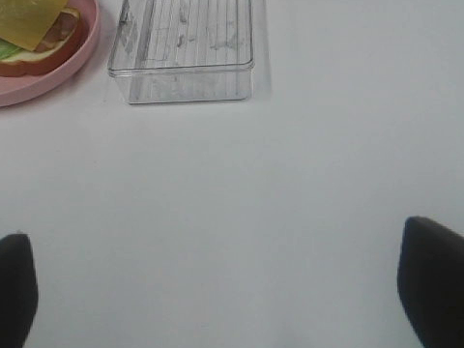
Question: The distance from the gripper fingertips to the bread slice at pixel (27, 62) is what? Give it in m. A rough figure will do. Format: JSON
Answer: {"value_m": 0.42}

